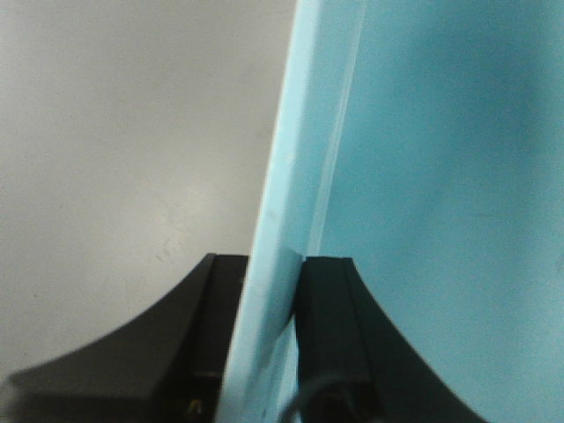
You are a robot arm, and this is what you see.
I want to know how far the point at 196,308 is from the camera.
0.089 m
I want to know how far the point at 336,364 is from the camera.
0.074 m
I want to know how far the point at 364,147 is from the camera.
0.215 m
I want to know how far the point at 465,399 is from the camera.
0.182 m
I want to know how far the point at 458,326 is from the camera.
0.190 m
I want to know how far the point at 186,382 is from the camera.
0.074 m
